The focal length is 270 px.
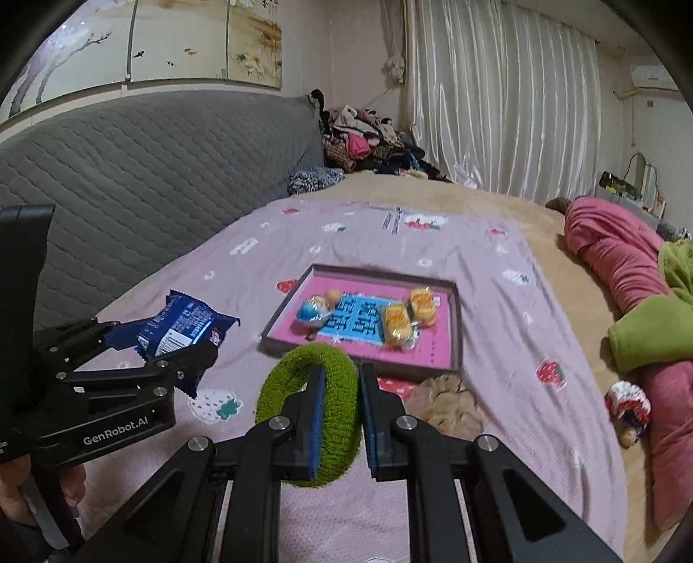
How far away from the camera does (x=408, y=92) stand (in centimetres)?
190.0

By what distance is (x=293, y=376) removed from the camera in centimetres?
13.1

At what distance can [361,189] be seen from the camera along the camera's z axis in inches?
49.20

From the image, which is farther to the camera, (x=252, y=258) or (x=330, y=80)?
(x=330, y=80)

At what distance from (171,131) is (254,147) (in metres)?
0.467

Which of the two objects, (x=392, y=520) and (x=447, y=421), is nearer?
(x=392, y=520)

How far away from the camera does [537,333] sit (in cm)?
40.0

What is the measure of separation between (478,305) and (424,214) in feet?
1.709

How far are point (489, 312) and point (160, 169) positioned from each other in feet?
3.163

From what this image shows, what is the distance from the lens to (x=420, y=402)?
29.2 cm

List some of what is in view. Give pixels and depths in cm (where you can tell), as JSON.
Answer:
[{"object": "green ring", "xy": [341, 413]}, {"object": "beige scrunchie", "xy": [446, 403], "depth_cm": 27.3}]

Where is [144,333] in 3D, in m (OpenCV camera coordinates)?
(-0.142, 0.022, 0.150)

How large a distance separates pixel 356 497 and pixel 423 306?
12.65 inches

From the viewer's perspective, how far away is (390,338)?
40.0 cm

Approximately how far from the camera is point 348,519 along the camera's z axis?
0.651 feet

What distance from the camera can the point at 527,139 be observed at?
69.00 inches

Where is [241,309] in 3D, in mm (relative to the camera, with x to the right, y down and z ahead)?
(-197, 12, 489)

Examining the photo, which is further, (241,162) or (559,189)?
(559,189)
